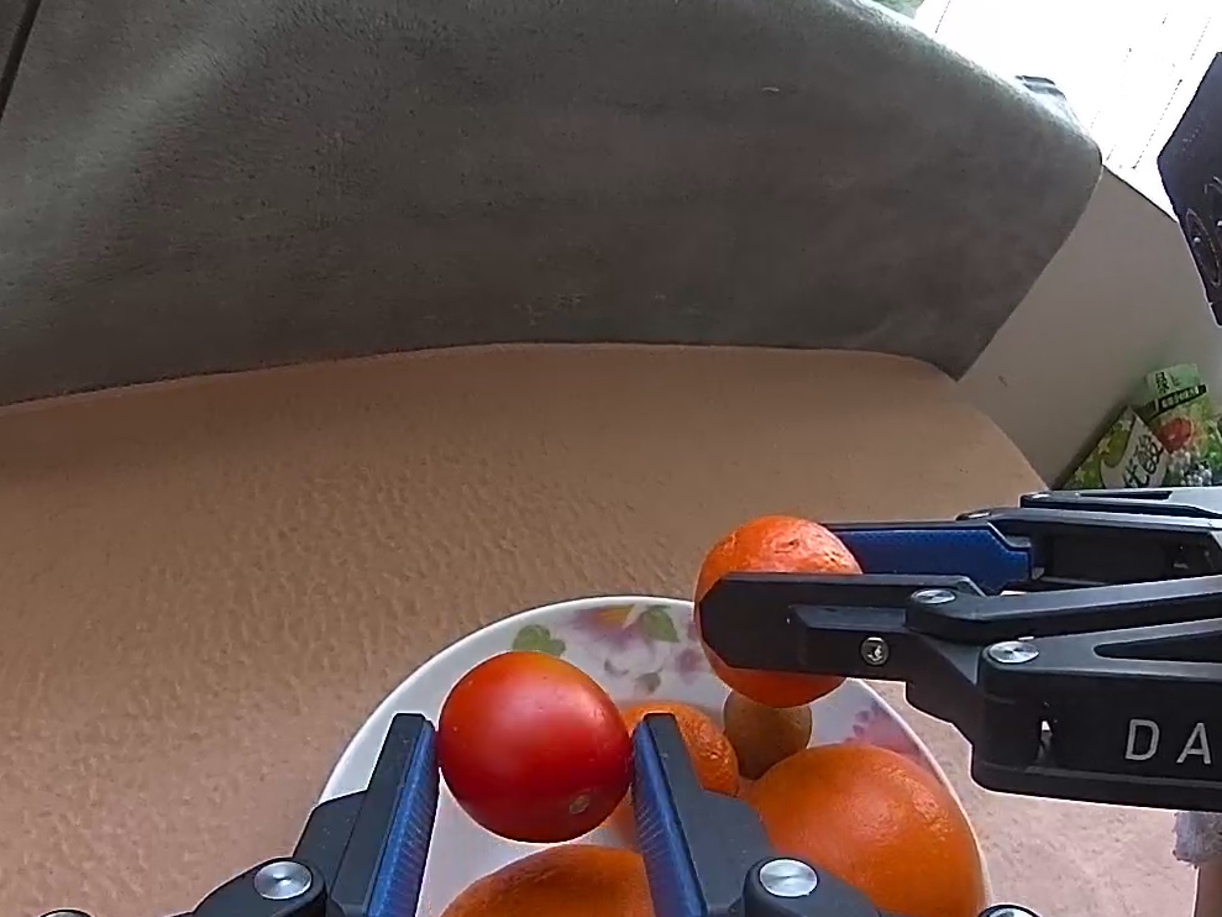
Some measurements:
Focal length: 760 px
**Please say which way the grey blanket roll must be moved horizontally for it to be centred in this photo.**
Right.

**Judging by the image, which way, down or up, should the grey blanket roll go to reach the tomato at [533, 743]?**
Down.

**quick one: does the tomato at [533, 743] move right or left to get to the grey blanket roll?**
Left.

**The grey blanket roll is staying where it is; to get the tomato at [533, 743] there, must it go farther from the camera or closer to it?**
Farther.

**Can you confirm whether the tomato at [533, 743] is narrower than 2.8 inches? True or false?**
True.

